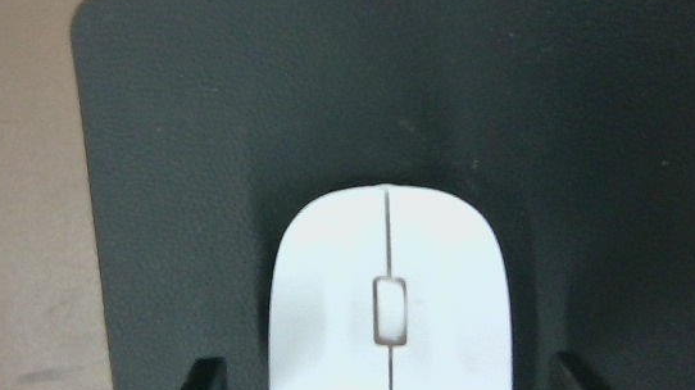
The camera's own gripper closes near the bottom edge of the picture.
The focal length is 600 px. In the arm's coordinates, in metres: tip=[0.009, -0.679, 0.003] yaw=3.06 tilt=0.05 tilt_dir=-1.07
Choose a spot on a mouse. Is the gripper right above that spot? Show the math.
Mouse: pixel (391, 329)
Where the gripper would land: (385, 373)
Error right in the image ~ 0.002 m
Error up in the image ~ 0.018 m
Image right, in the arm's axes = (cos(yaw), sin(yaw)) = (cos(3.06), sin(3.06)) = (-0.997, 0.082)
Image up, in the arm's axes = (-sin(yaw), cos(yaw)) = (-0.082, -0.997)
Move = error right * image right + error up * image up = 0.002 * (-0.997, 0.082) + 0.018 * (-0.082, -0.997) = (-0.003, -0.018) m
Target = tip + move = (0.009, -0.679) + (-0.003, -0.018) = (0.006, -0.697) m
Distance to move = sqrt((-0.003)**2 + (-0.018)**2) = 0.018 m
Lined up (within 0.02 m)? 0.018 < 0.02, so yes
